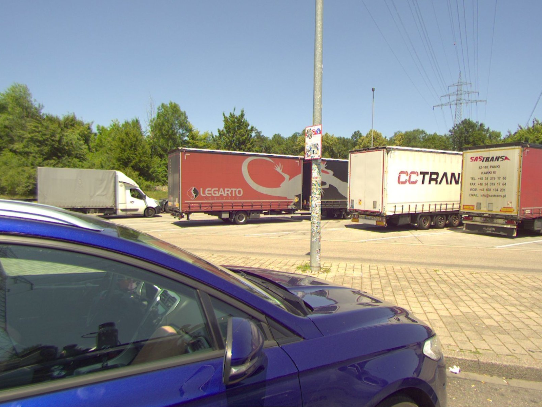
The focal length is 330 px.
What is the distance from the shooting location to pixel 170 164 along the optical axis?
18.6m

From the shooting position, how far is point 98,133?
43.4 metres

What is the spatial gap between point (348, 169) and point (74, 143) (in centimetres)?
3603

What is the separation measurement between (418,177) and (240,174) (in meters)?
9.51

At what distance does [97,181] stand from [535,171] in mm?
24212

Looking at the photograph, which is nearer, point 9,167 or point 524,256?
point 524,256

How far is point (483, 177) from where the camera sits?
50.4 ft

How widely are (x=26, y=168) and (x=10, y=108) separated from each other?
16.0 metres

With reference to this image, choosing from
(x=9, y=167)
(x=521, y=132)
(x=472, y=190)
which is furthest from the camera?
(x=521, y=132)

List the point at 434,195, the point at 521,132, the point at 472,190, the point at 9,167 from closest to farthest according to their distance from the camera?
the point at 472,190 → the point at 434,195 → the point at 9,167 → the point at 521,132

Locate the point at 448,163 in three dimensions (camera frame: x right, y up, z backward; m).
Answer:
(9.70, 2.08, -18.25)

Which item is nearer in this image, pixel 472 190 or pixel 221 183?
pixel 472 190

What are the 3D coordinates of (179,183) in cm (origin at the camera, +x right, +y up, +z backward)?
(-477, 99, -1733)

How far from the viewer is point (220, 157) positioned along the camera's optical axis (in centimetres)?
1838

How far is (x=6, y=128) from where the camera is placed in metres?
42.6

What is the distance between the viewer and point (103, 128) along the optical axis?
146 feet

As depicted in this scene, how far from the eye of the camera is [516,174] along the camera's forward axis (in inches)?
557

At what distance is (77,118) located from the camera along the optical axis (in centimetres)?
4517

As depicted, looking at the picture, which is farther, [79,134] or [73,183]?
[79,134]

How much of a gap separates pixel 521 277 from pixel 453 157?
1405 cm

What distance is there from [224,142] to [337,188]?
2451cm

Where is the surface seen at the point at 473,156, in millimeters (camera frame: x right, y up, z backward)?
(9550, 2118, -15754)

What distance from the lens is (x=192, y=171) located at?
17.6 meters
